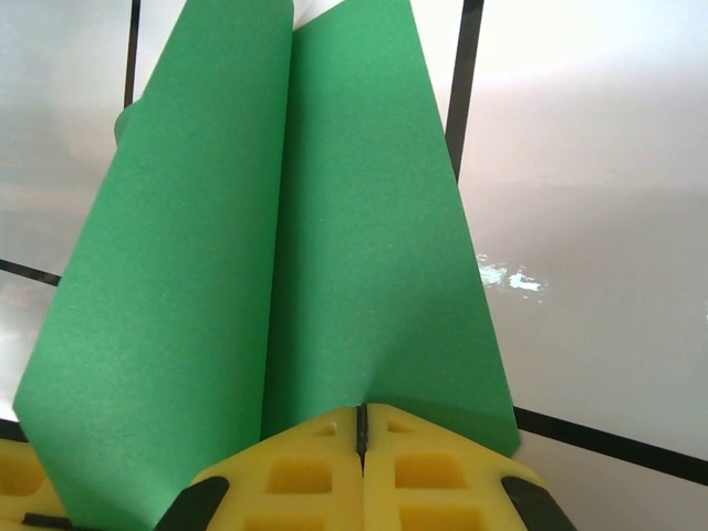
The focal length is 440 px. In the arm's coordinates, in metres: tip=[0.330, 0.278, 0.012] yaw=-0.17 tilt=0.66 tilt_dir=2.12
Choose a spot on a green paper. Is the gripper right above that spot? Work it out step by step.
Green paper: at (379, 314)
Where the gripper would land: (370, 426)
Offset right in the picture ≈ 0.006 m
Offset up in the picture ≈ 0.025 m
Picture right, in the arm's axes = (cos(yaw), sin(yaw)) = (cos(-0.17), sin(-0.17)) = (0.986, -0.169)
Picture up, in the arm's axes = (-sin(yaw), cos(yaw)) = (0.169, 0.986)
Move = offset right × picture right + offset up × picture up = 0.006 × (0.986, -0.169) + 0.025 × (0.169, 0.986) = (0.010, 0.024) m
Goal = tip + move = (0.330, 0.278) + (0.010, 0.024) = (0.340, 0.302) m
Distance to move = √(0.010² + 0.024²) = 0.026 m
Lined up (within 0.02 m)? 0.026 ≥ 0.02, so no
